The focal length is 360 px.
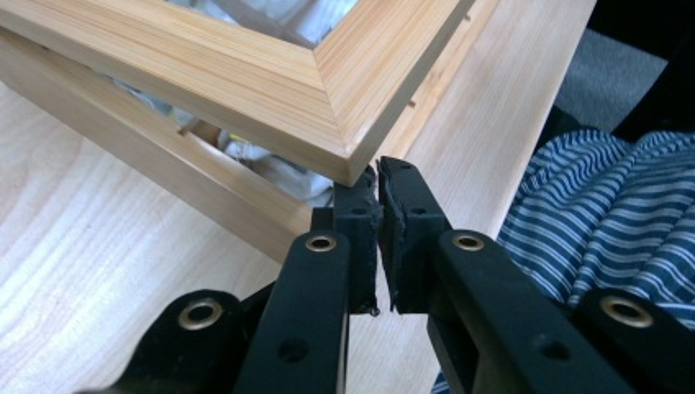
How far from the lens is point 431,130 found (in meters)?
0.249

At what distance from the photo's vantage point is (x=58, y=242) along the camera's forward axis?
0.608 feet

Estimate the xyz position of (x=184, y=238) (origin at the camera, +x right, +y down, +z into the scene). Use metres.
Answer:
(-0.090, 0.023, 0.195)

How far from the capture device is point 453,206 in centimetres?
23.0

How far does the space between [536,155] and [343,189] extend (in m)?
0.298

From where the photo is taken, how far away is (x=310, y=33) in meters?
0.170

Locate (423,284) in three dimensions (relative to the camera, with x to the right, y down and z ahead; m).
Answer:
(0.019, 0.022, 0.089)

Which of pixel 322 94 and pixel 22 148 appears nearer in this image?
pixel 322 94

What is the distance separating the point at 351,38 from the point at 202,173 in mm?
75

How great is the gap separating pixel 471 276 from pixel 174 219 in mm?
179

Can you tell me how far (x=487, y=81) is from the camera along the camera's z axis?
10.81 inches

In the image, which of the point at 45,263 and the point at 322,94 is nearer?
the point at 322,94

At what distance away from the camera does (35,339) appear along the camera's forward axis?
0.168 m

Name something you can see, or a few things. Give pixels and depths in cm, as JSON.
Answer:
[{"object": "striped shirt", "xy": [608, 215], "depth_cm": 25.8}]

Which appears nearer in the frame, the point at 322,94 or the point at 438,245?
the point at 438,245

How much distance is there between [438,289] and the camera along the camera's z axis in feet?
0.266

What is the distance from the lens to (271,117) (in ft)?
0.308

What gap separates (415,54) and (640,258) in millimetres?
228
